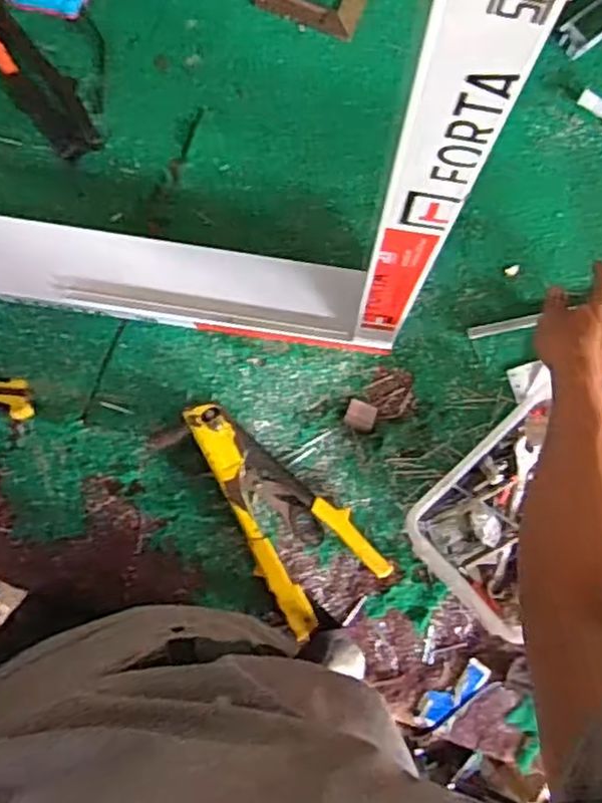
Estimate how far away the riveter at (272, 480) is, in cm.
70.0
